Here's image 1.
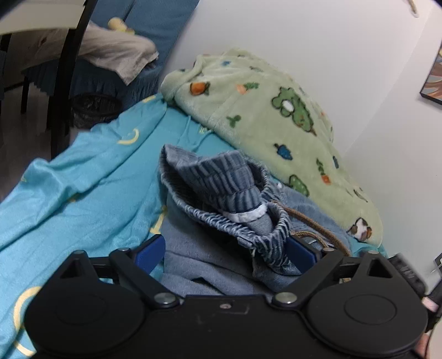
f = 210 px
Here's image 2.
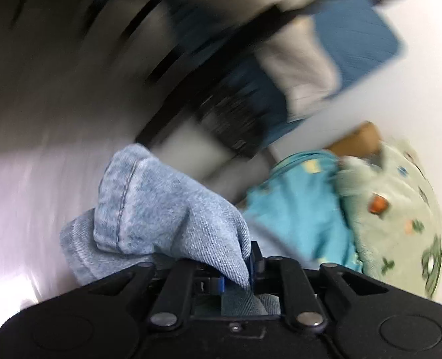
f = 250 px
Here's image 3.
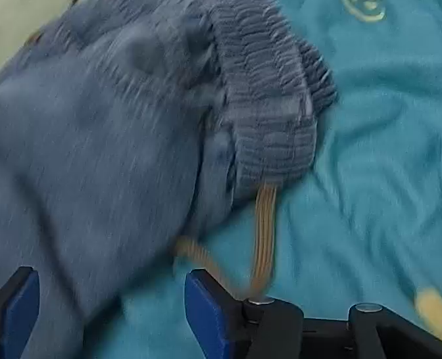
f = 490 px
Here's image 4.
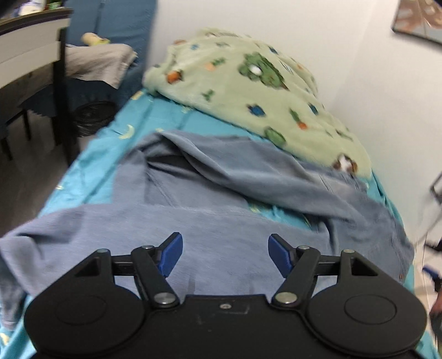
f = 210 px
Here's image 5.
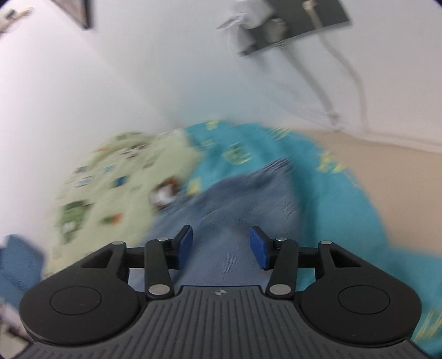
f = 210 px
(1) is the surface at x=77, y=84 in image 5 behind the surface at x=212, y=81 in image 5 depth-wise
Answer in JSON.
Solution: {"result": true}
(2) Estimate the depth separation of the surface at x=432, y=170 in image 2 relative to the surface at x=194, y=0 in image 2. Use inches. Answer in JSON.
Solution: {"result_in": 6.7}
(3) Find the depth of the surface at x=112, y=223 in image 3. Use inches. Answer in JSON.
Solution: {"result_in": 8.6}
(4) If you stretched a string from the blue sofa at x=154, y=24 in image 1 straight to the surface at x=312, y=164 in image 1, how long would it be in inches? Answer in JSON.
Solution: {"result_in": 39.3}
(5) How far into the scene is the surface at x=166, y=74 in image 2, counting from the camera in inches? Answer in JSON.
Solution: {"result_in": 35.9}
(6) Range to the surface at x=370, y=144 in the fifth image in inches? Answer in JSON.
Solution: {"result_in": 9.9}
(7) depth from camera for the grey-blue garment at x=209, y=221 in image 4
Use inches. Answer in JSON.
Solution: {"result_in": 11.8}
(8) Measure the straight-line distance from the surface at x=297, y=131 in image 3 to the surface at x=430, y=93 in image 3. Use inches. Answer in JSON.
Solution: {"result_in": 3.9}
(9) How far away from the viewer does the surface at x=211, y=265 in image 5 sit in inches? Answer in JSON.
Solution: {"result_in": 8.8}
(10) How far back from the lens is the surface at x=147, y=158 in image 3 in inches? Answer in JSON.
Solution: {"result_in": 8.7}
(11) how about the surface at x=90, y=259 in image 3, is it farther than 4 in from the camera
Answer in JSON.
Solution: {"result": true}
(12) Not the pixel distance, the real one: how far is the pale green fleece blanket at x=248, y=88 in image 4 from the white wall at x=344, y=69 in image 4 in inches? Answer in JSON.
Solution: {"result_in": 36.0}
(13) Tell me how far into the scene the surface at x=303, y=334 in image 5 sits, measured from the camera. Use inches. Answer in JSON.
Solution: {"result_in": 1.5}
